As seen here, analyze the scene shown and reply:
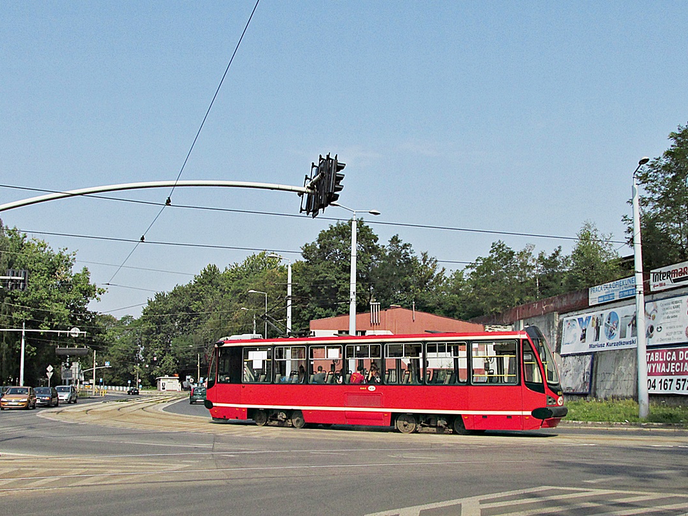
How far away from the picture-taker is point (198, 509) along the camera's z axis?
8.93 metres

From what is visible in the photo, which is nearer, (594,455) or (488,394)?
(594,455)

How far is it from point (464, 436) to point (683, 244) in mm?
35380

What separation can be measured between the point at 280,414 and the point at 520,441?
926cm

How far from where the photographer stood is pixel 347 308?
239ft

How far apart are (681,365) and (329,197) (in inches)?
777

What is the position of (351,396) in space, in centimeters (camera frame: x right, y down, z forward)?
(24, 441, 2362)

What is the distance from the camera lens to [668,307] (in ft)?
100

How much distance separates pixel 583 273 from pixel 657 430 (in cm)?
5134

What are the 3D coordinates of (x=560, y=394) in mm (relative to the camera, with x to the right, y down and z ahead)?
(6186, 3895, 21331)

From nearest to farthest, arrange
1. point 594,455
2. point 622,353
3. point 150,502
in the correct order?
point 150,502
point 594,455
point 622,353

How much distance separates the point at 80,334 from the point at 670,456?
69.1 metres

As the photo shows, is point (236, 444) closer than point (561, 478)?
No

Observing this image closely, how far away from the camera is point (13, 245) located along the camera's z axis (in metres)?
72.1

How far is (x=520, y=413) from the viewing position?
819 inches

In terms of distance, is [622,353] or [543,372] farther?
[622,353]

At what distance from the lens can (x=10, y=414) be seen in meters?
37.3

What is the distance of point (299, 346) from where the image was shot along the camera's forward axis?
25058 millimetres

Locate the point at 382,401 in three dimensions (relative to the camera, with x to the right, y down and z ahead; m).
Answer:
(1.18, 4.44, 23.04)

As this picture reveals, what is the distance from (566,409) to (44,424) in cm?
1893

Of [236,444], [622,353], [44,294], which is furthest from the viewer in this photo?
[44,294]

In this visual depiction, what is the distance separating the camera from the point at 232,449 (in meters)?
17.1

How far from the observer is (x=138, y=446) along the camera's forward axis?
17755 mm
